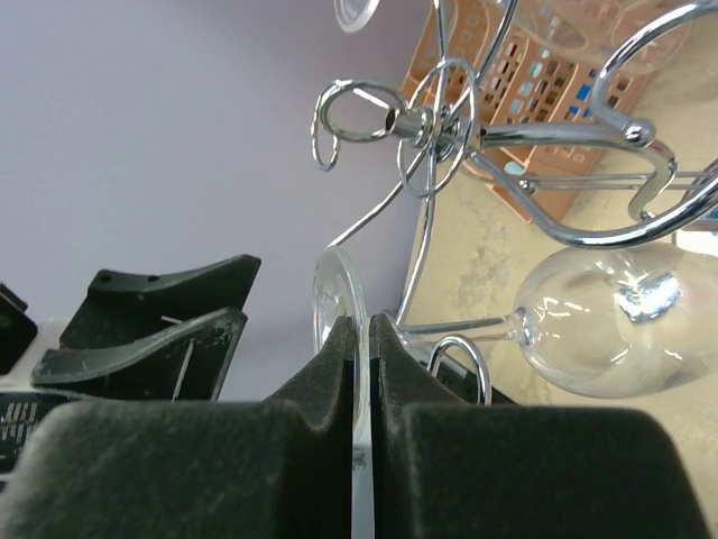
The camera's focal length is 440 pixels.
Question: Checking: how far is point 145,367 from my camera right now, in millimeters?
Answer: I'd estimate 250 millimeters.

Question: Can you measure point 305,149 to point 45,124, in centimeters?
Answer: Roughly 35.9 centimeters.

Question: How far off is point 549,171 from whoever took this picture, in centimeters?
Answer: Roughly 45.6 centimeters.

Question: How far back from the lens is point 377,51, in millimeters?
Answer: The depth is 714 millimeters.

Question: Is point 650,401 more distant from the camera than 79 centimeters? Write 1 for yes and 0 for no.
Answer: 0

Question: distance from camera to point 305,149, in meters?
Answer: 0.718 meters from the camera.

